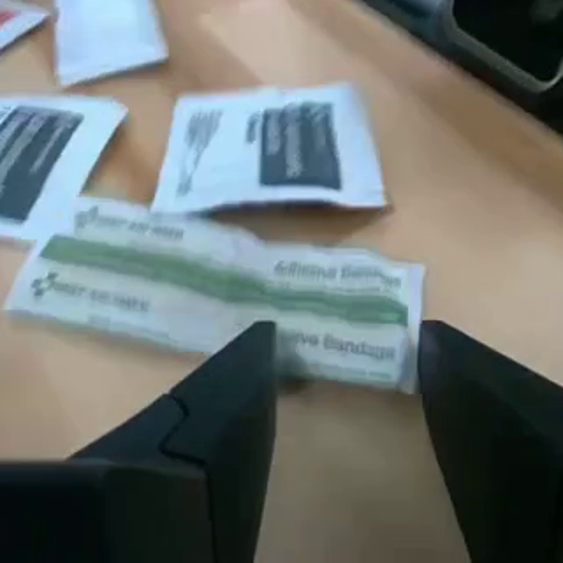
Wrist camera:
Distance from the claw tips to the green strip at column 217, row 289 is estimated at 0.033 m.
